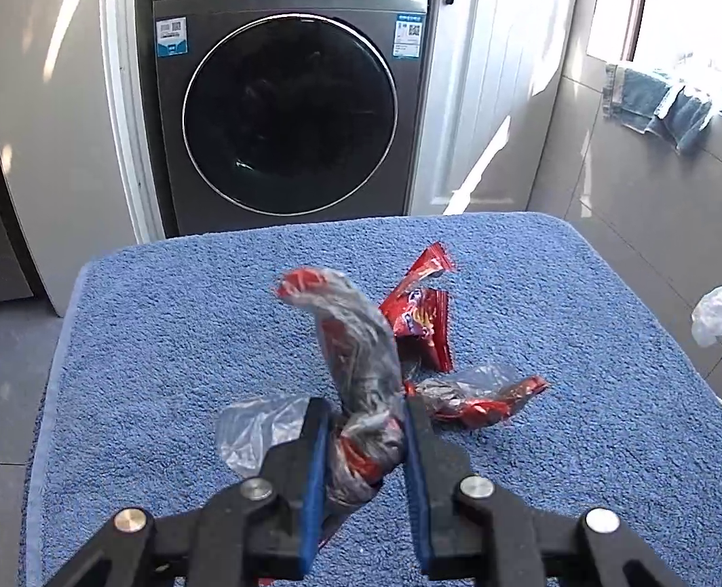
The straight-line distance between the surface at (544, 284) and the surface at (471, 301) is 9.4 cm.
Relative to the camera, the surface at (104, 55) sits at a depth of 60.8 cm.
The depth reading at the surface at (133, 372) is 28.8 cm.
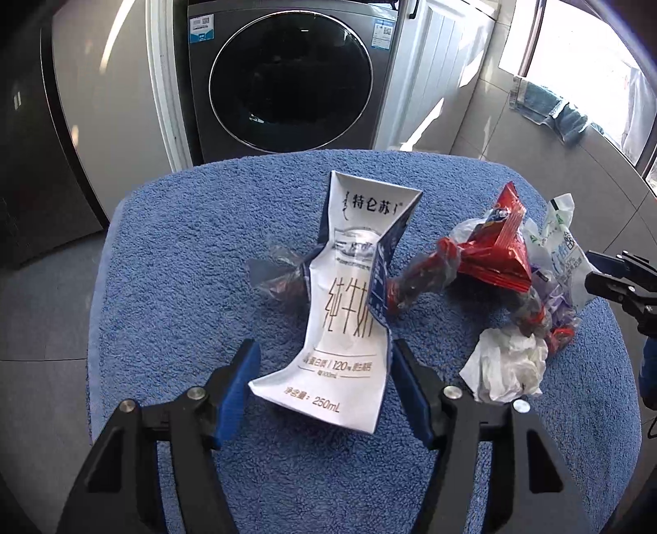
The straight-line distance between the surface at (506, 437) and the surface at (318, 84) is 81.4 cm.
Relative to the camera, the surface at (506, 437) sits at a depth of 5.1 cm.
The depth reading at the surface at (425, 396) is 7.2 cm.
